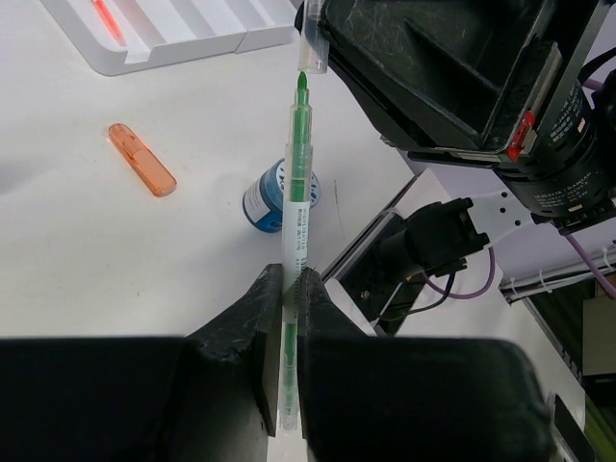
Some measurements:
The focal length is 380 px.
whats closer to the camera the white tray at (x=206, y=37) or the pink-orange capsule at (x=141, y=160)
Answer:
the pink-orange capsule
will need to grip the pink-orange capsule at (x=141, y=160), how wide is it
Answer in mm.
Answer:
26 mm
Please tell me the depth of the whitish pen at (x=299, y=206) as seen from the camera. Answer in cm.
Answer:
13.2 cm
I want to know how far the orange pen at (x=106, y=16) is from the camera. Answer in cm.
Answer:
42.2 cm
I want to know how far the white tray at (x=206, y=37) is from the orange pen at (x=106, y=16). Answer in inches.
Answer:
4.7 in
